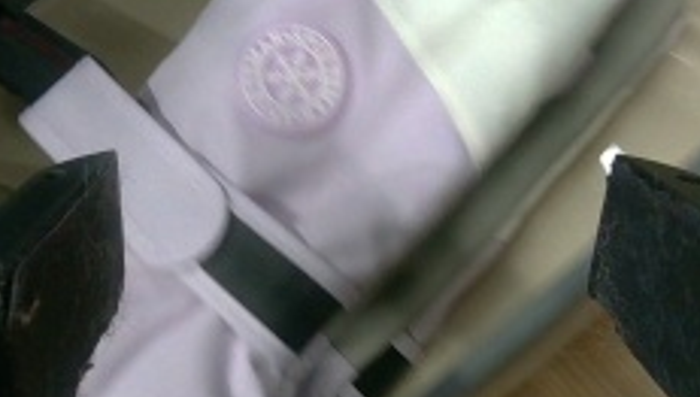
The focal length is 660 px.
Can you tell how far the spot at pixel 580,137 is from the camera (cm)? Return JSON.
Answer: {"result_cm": 21.1}
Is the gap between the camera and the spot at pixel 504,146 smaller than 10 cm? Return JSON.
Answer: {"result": false}
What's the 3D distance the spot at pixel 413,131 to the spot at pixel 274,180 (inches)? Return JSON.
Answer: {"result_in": 1.5}
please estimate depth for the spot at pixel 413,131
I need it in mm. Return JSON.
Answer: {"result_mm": 173}
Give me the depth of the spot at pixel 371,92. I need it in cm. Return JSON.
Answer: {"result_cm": 17.3}
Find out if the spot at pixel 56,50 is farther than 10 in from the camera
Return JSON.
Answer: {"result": false}
